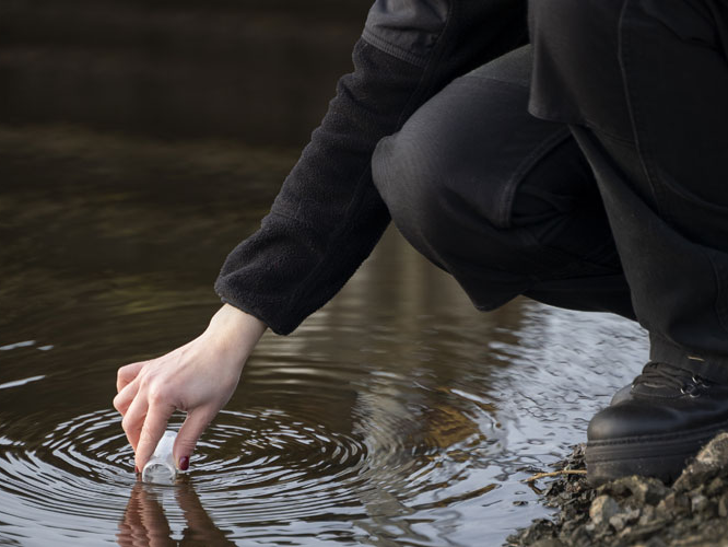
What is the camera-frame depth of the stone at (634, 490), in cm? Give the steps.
Edges: (602, 485), (669, 494)
Physical size parallel to the image plane ~ 7.1 cm
Apparent size = sqrt((669 - 602)**2 + (494 - 485)**2) = 68 px
Focal length ~ 2800 px
Depth = focal length * physical size / apparent size = 2800 * 7.1 / 68 = 292.4 cm
